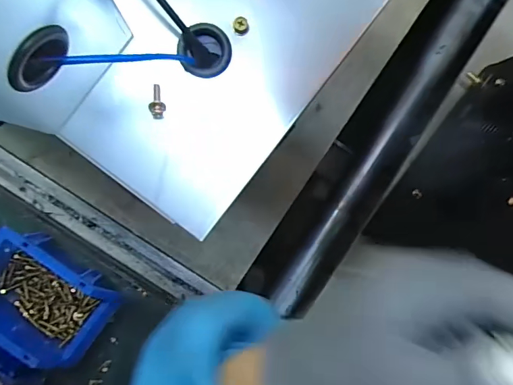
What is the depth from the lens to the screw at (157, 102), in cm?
23.0
